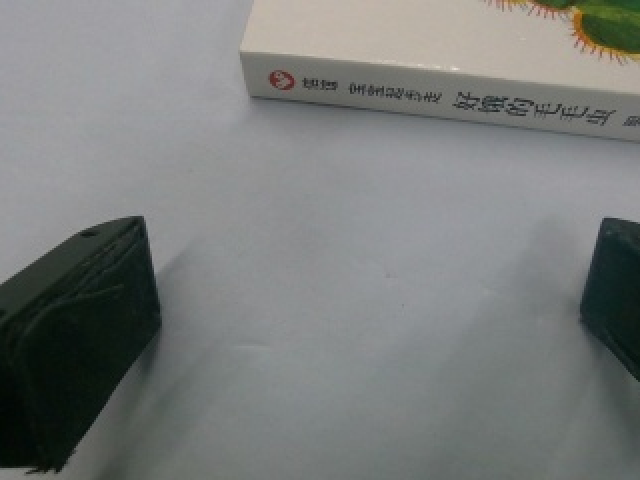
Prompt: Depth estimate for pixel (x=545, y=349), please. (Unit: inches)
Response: I'd say 3.6 in.

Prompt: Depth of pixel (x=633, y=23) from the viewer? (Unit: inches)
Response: 4.3 in or so.

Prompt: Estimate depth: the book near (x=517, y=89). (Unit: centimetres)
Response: 10.6 cm.

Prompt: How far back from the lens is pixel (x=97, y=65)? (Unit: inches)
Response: It's about 5.0 in away.

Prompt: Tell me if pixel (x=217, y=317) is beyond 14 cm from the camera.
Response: no

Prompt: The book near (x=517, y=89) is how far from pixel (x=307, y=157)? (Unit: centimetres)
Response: It comes to 5.5 cm.

